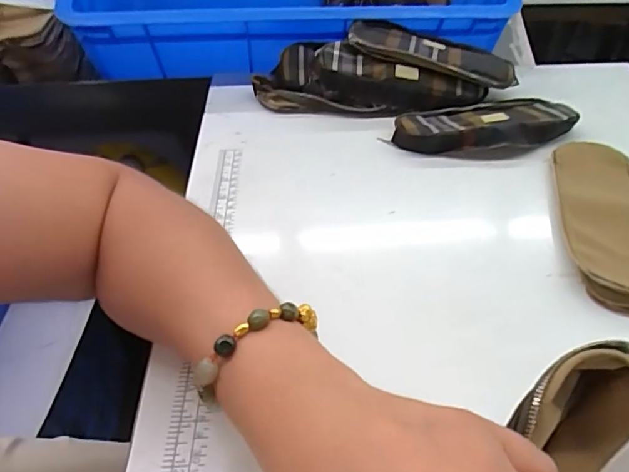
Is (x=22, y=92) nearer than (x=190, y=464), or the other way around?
(x=190, y=464)

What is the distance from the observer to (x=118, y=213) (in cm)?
29.4

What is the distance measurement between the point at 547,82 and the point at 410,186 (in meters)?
0.28

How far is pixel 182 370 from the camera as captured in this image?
301 mm

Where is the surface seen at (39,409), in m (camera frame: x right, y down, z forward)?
(-0.404, 0.255, 0.712)

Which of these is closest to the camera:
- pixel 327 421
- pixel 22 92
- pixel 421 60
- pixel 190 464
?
pixel 327 421

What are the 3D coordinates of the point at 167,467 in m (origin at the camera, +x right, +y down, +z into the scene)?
(-0.080, 0.126, 0.262)

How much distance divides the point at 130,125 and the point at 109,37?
123 mm

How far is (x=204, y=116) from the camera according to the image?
0.53m

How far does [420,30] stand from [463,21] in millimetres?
50

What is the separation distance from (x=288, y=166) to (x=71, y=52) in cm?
33.1

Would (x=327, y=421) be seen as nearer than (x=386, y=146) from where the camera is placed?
Yes

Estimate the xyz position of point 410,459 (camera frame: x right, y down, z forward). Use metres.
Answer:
(0.037, 0.086, 0.183)

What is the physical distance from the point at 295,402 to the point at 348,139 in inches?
13.06

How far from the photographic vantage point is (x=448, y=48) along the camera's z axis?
20.92 inches

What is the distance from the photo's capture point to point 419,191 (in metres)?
0.45

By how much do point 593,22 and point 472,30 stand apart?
419mm

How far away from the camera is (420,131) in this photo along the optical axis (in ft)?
1.54

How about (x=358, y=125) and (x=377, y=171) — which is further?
(x=358, y=125)

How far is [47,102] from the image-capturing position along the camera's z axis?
609mm

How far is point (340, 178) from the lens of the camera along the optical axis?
44.8cm

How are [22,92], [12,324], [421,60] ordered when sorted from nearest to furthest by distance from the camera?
[421,60]
[22,92]
[12,324]

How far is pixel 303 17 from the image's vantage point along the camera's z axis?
0.54 m
